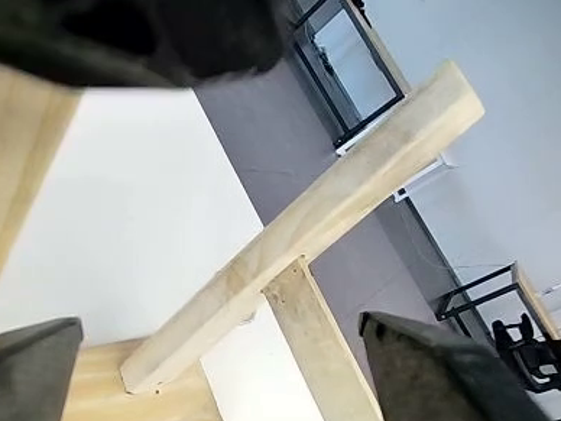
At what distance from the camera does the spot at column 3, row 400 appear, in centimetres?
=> 6.0
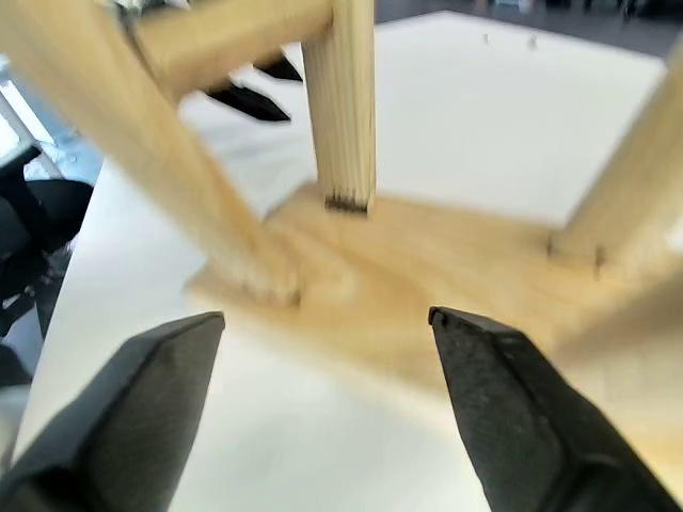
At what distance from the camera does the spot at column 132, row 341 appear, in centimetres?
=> 7.0
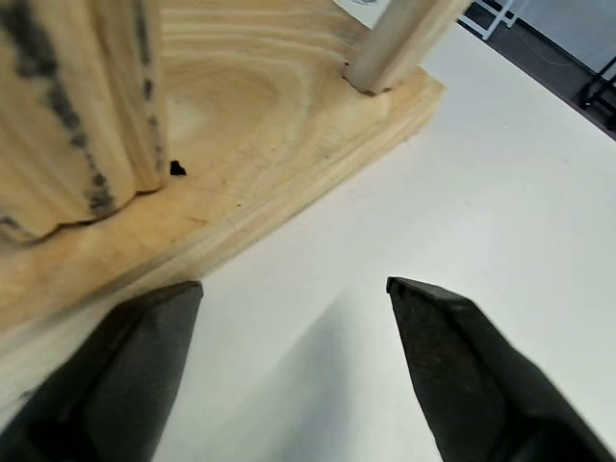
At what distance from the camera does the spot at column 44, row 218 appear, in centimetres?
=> 7.3
